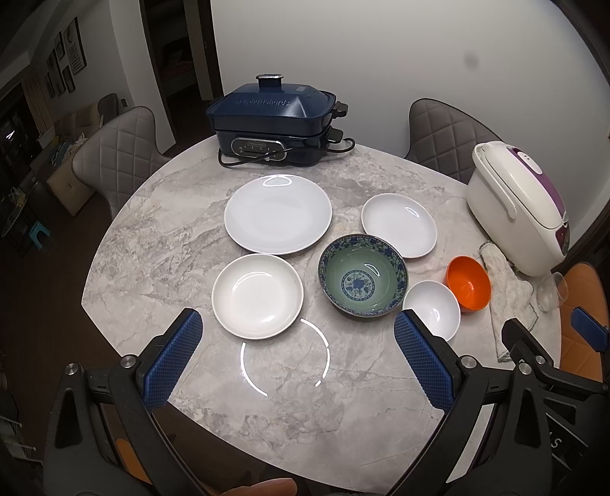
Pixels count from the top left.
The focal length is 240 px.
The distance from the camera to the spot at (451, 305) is 36.8 centimeters.
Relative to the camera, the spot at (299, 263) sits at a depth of 44.8 centimeters.
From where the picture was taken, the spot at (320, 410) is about 30.4 centimeters away.
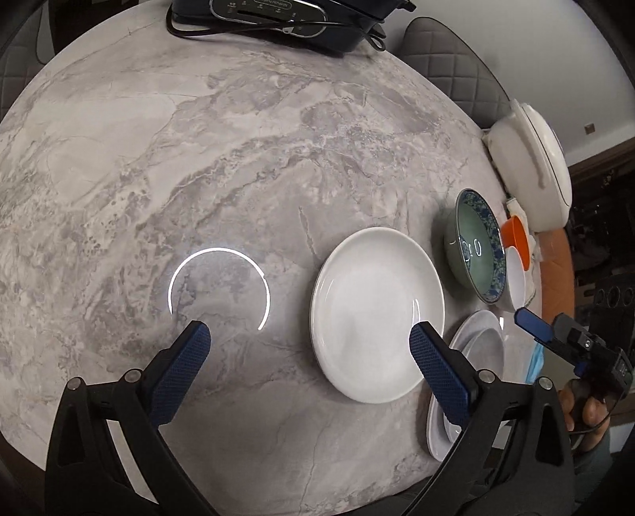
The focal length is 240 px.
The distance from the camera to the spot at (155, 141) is 16.7 centimeters.
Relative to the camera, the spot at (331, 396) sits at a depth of 19.1 centimeters.
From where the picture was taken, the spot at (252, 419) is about 15.9 centimeters away.
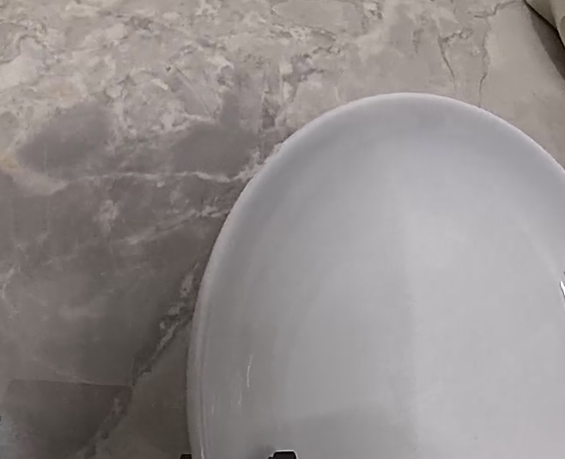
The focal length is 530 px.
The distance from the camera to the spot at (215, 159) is 19.2 centimeters.
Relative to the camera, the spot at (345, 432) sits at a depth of 14.0 centimeters.
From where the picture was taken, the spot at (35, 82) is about 17.7 centimeters away.
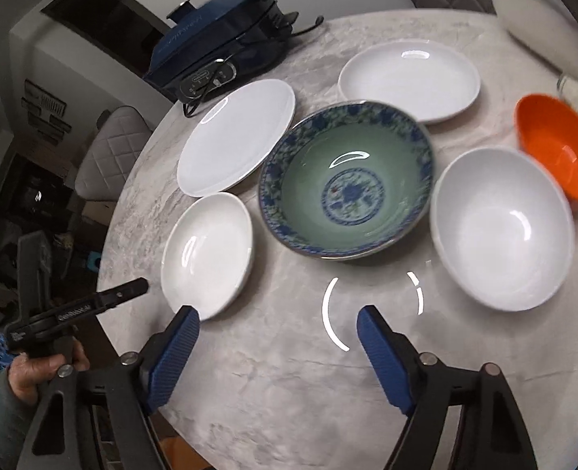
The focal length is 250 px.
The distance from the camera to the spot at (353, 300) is 19.8 centimeters.
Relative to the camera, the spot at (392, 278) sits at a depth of 18.7 centimeters.
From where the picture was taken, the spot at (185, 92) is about 45.1 centimeters away.
